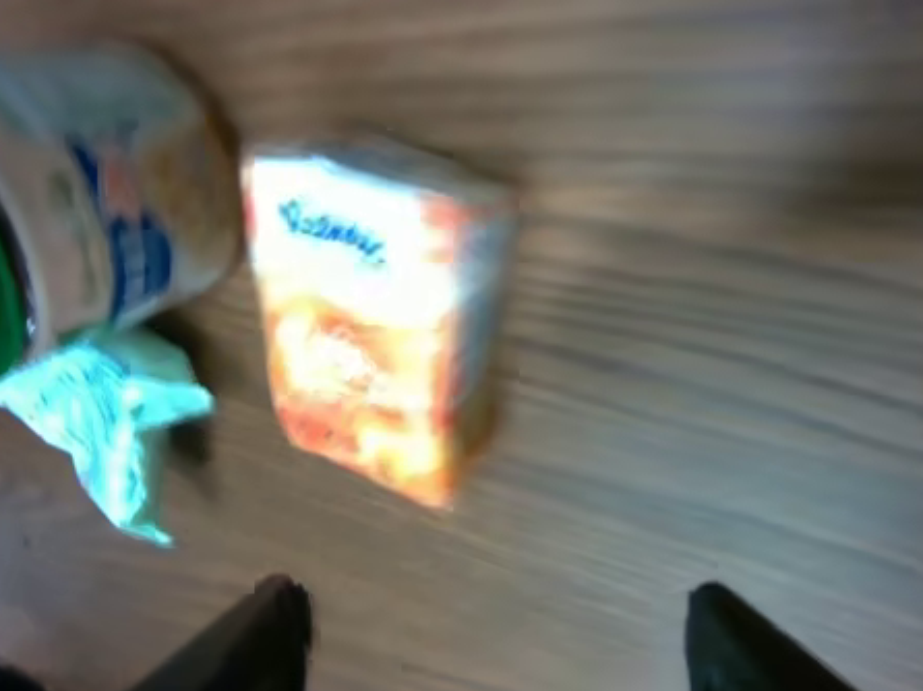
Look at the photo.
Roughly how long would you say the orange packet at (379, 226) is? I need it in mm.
76 mm

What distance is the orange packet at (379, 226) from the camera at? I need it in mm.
127 mm

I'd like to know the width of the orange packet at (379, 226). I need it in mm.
52 mm

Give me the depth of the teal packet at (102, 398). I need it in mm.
193 mm

